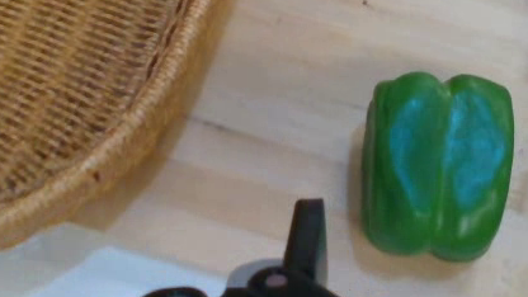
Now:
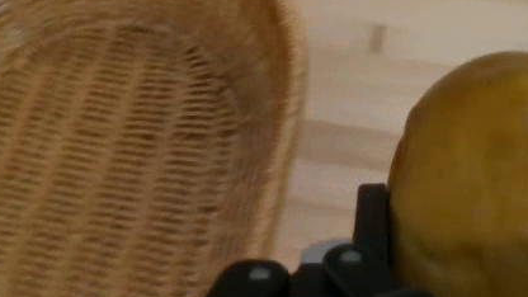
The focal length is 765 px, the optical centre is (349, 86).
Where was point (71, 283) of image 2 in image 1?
[40, 17]
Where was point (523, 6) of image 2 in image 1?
out of view
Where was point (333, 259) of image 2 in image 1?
on the gripper
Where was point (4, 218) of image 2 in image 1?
out of view
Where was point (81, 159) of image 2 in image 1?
out of view
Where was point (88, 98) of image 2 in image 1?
out of view
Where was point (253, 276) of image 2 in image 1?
on the gripper
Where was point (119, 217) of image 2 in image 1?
out of view
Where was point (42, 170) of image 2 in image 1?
out of view
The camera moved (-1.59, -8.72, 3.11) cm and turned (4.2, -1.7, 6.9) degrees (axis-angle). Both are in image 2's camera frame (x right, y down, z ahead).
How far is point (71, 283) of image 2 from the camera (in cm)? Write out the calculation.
Same point in image 1: (40, 17)
Lens distortion: small
With the camera's turn undone = (40, 17) rotated by (-4.2, 1.7, -6.9) degrees = (64, 109)
Shift in y = 109 - 283 = -174 px
Pixels from centre = 109 - 86 = 23 px
Depth = (focal length * move down - pixels from centre * move ahead) / shift = (765 * (-8.72) - 23 * 3.11) / (-174) = (-6670.8 - 71.53) / (-174) = -6742.33 / (-174) = 38.7 cm
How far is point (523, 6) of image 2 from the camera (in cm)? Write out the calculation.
Same point in image 1: out of view, so can't triangulate
Depth ≈ 45.3 cm
